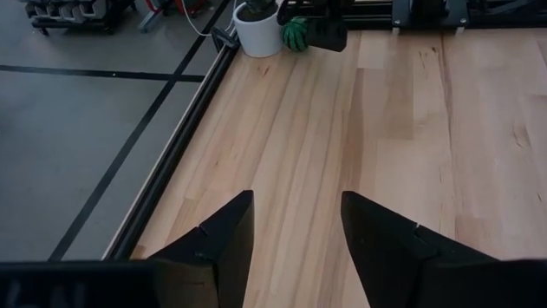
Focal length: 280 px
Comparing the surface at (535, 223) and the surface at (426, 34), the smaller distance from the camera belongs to the surface at (535, 223).
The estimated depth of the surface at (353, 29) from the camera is 56.4 cm.
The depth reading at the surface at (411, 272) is 6.2 cm.
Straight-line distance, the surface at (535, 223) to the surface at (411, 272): 35.7 cm.
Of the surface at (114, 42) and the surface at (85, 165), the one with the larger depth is the surface at (114, 42).
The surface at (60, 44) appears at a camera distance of 262.3 cm.
